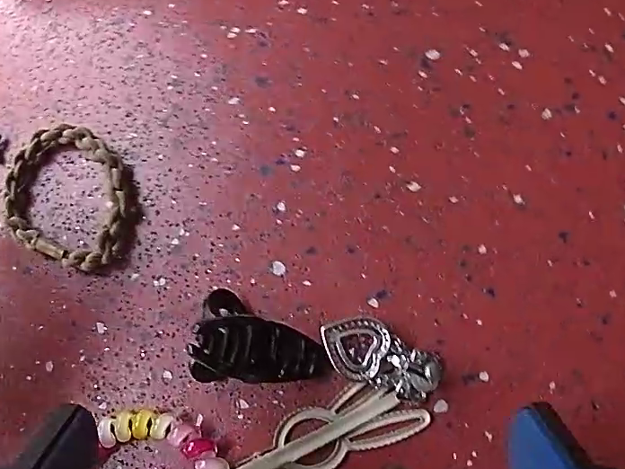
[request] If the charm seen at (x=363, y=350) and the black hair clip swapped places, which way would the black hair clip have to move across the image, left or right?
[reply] right
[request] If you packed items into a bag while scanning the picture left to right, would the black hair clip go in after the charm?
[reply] no
